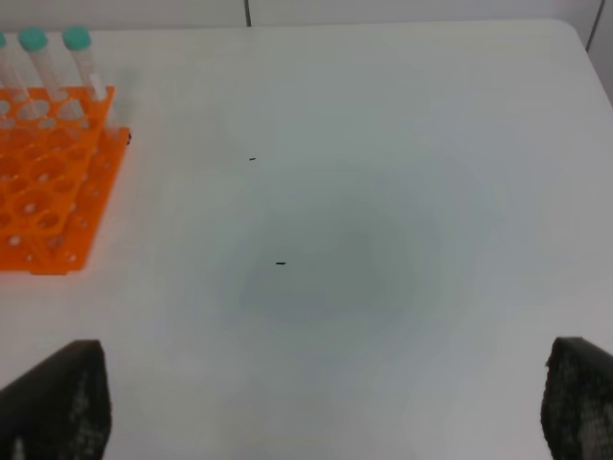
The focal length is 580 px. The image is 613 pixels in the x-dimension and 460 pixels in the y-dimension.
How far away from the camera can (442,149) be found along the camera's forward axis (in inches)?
21.10

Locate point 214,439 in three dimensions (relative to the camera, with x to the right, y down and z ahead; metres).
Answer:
(-0.058, 0.131, 0.372)

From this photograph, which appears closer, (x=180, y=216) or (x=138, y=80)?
(x=180, y=216)

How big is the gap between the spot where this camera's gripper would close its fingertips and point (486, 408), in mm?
290

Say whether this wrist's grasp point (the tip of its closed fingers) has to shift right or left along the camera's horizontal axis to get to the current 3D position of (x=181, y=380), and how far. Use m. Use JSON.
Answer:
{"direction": "left", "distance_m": 0.089}

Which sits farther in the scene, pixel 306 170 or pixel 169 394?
pixel 306 170

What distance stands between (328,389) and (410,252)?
0.437 ft

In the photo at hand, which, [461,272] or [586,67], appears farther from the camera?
[586,67]

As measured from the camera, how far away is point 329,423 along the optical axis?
37.5cm

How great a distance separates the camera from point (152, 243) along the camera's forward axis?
48.2cm

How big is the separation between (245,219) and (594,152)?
1.036 ft

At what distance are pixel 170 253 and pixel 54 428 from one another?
38.5cm

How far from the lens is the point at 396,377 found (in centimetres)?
39.2

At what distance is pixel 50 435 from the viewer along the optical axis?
0.094 metres

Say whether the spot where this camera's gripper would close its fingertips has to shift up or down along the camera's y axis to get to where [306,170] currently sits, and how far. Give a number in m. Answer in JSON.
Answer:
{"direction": "up", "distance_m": 0.089}

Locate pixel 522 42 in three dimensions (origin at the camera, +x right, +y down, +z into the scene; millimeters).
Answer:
(238, -209, 638)

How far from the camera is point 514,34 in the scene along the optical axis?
0.650 meters

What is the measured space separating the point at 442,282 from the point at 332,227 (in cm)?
10.0

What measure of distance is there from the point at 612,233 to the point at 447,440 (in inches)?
8.79

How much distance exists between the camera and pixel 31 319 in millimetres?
441

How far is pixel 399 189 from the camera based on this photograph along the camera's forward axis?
19.91 inches

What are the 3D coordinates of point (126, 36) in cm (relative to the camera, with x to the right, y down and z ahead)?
(-21.2, -23.5, 69.7)

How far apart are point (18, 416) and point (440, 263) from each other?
0.395 meters

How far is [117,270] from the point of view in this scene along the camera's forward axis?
0.466m

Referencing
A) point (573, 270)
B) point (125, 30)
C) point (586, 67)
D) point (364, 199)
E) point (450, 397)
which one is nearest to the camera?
point (450, 397)

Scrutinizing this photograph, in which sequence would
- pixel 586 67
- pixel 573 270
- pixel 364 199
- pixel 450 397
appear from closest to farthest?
1. pixel 450 397
2. pixel 573 270
3. pixel 364 199
4. pixel 586 67

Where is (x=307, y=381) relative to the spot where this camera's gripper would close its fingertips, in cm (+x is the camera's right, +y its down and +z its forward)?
(-0.2, 7.0, 27.4)
